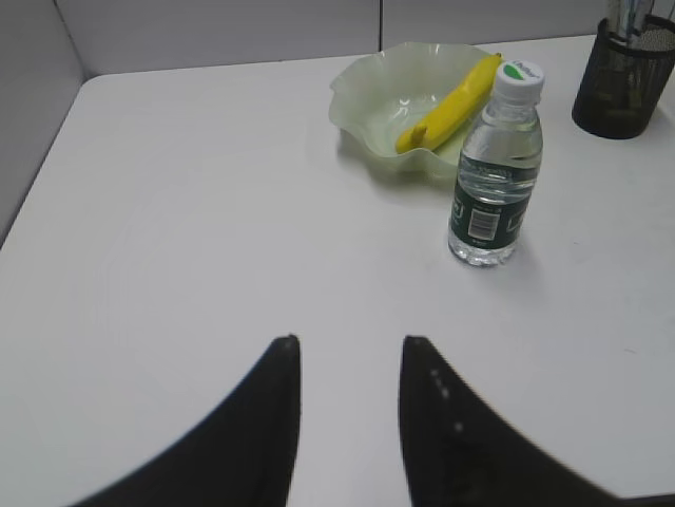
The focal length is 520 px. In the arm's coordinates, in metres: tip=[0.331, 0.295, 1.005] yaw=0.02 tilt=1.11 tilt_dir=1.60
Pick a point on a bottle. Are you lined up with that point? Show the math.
Bottle: pixel (500, 158)
Going straight down, the gripper lands: below the image
Offset right in the image ≈ 0.108 m
Offset up in the image ≈ 0.228 m
Image right, in the arm's axes = (cos(yaw), sin(yaw)) = (cos(0.02), sin(0.02)) = (1.000, 0.020)
Image up, in the arm's axes = (-sin(yaw), cos(yaw)) = (-0.020, 1.000)
Move = offset right × image right + offset up × image up = 0.108 × (1.000, 0.020) + 0.228 × (-0.020, 1.000) = (0.103, 0.230) m
Target = tip + move = (0.331, 0.295) + (0.103, 0.230) = (0.434, 0.525) m
Length of the move = √(0.103² + 0.230²) = 0.252 m
Lined up (within 0.02 m)? 0.252 ≥ 0.02, so no
